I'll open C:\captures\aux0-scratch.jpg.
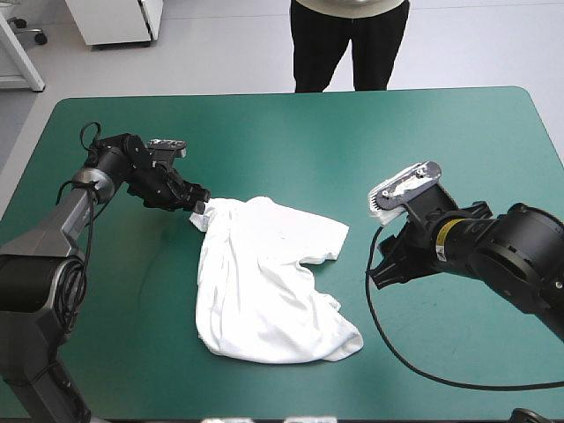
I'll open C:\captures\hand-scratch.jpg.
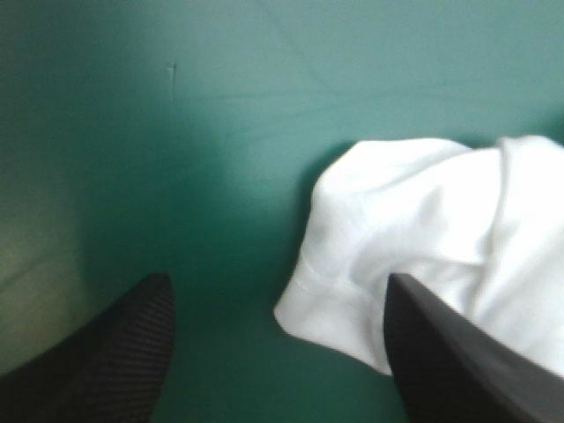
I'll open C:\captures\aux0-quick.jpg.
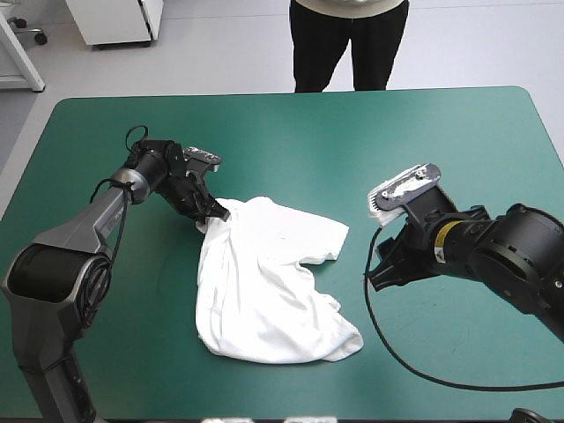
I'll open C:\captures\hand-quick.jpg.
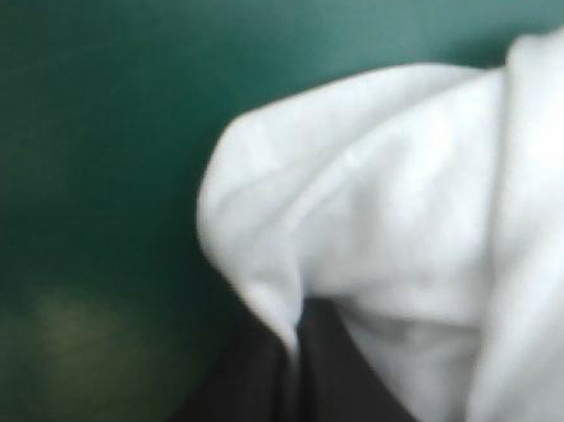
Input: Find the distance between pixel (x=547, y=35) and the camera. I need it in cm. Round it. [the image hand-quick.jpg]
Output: I'd say 11 cm.
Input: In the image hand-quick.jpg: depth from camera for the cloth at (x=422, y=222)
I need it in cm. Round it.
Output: The camera is 11 cm from the cloth at (x=422, y=222).
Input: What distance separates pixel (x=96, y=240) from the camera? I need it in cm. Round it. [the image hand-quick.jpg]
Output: Roughly 12 cm from the viewpoint.
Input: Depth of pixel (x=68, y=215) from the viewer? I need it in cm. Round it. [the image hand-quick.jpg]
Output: I'd estimate 12 cm.
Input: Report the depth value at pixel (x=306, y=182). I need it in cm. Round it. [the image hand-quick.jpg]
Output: Somewhere near 11 cm.
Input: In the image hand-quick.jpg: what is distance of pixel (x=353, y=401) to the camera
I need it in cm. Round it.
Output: I'd say 8 cm.
